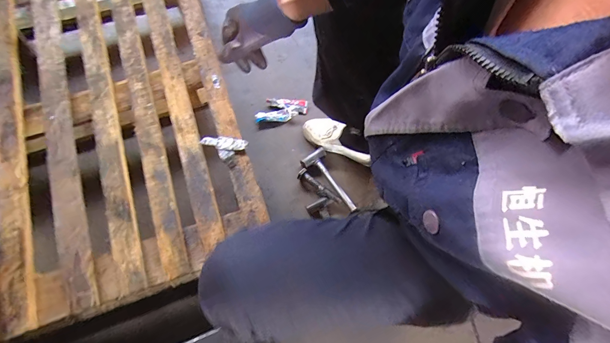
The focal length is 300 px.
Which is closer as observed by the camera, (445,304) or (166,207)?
(445,304)

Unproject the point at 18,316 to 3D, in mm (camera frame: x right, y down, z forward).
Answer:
(-560, 283, 583)

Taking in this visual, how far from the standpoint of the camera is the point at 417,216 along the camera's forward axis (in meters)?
0.216

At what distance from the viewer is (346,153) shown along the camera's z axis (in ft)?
2.685

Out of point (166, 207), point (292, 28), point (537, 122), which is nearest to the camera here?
point (537, 122)

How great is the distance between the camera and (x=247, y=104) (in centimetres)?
91.7

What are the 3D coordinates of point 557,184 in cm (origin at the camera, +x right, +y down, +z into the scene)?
(12.4, 0.7, 14.7)

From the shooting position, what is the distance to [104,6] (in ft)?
3.253

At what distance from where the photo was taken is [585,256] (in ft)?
0.407

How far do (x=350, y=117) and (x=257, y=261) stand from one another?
0.433 meters

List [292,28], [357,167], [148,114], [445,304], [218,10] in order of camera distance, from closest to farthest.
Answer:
[445,304] → [292,28] → [148,114] → [357,167] → [218,10]

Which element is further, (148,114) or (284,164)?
(284,164)

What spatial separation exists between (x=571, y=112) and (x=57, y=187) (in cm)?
84.6

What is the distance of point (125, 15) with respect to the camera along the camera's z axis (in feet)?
2.810

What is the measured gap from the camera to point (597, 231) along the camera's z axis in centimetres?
12.5

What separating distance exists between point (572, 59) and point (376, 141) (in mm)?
195

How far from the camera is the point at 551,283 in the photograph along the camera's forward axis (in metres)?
0.130

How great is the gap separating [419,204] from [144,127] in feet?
2.251

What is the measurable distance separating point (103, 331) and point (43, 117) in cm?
54.0

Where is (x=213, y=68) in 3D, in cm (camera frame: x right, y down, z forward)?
(-23.3, -26.2, 75.9)

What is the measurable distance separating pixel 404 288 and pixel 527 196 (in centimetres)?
23.4

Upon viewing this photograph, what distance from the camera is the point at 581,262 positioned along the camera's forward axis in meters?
0.124

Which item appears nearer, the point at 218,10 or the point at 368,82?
the point at 368,82
